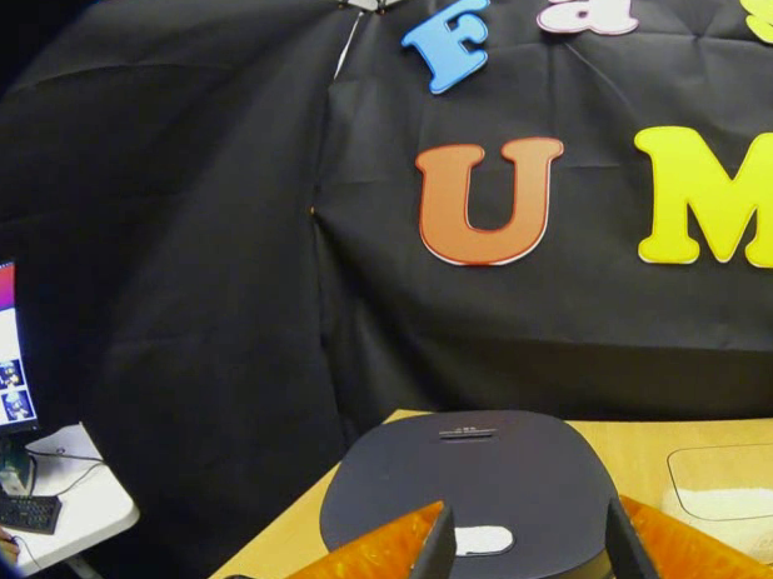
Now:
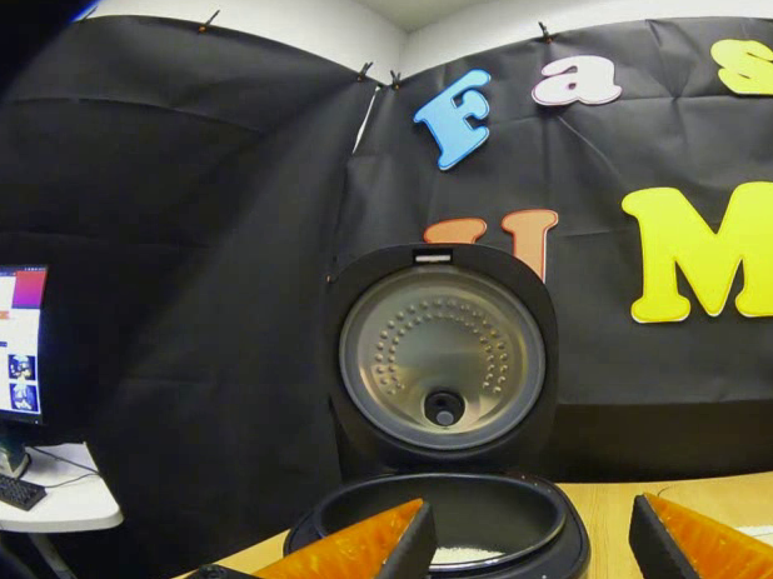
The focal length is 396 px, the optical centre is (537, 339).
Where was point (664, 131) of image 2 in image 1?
[684, 70]
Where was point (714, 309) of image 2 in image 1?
[724, 256]
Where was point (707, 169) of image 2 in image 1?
[728, 113]
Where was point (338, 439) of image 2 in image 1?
[333, 377]
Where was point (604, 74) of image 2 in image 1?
[619, 5]
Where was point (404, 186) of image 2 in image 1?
[392, 110]
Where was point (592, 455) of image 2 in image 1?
[595, 394]
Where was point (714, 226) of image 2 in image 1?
[731, 172]
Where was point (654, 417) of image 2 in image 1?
[655, 359]
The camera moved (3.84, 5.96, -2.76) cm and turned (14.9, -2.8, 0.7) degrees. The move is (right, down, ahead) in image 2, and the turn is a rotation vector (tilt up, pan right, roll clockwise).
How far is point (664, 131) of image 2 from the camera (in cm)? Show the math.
Same point in image 1: (684, 70)
Lens distortion: too large to triangulate
Depth by eye ~ 70.0 cm
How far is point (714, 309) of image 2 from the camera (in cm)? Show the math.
Same point in image 1: (724, 256)
Lens distortion: too large to triangulate
Depth by eye ~ 66.9 cm
